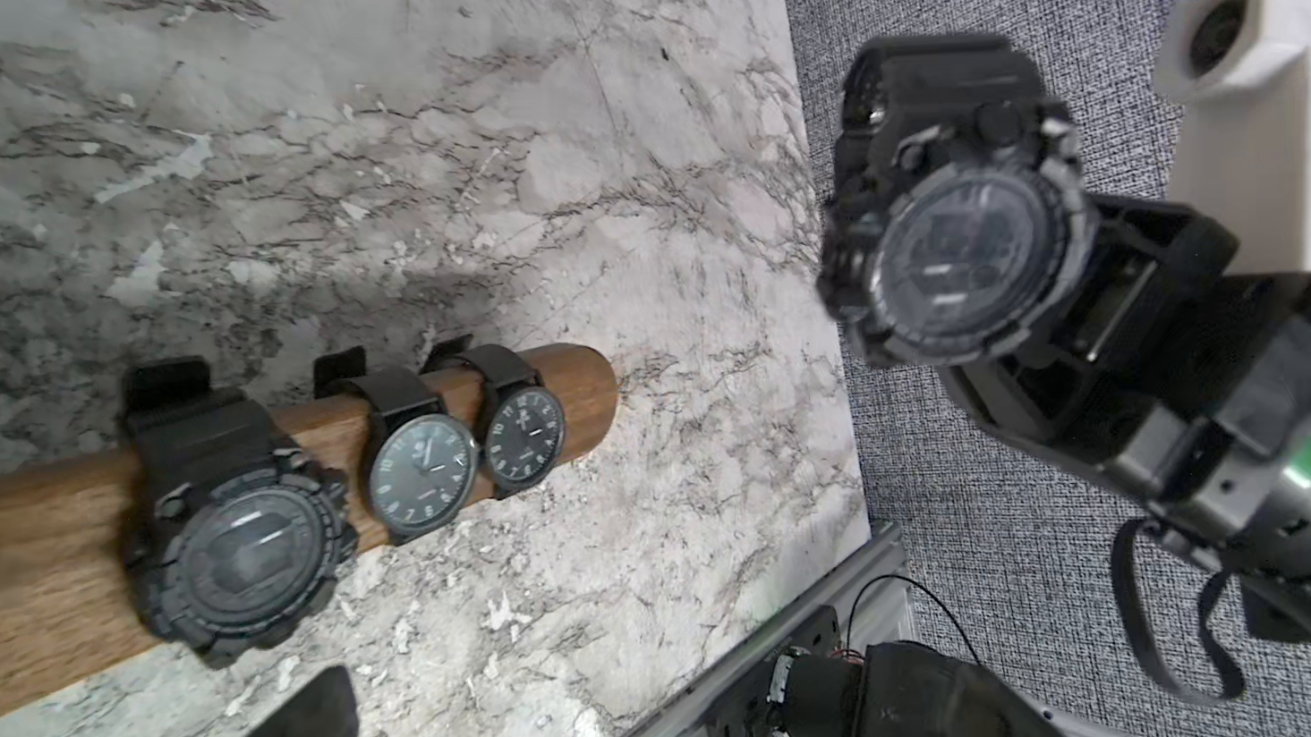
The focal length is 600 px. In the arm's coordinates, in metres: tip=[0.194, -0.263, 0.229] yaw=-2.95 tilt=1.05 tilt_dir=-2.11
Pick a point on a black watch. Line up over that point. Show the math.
Black watch: at (240, 546)
Going straight down, the gripper lands at: (323, 612)
Offset right in the image: about -0.025 m
Offset up in the image: about 0.018 m
Image right, in the arm's axes = (cos(yaw), sin(yaw)) = (cos(-2.95), sin(-2.95)) = (-0.982, -0.190)
Image up, in the arm's axes = (-sin(yaw), cos(yaw)) = (0.190, -0.982)
Move = offset right * image right + offset up * image up = -0.025 * (-0.982, -0.190) + 0.018 * (0.190, -0.982) = (0.028, -0.013) m
Target = tip + move = (0.194, -0.263) + (0.028, -0.013) = (0.222, -0.276) m
Length of the move = sqrt(0.028^2 + (-0.013)^2) = 0.031 m
Lined up before the move (within 0.02 m)? 0.031 >= 0.02, so no
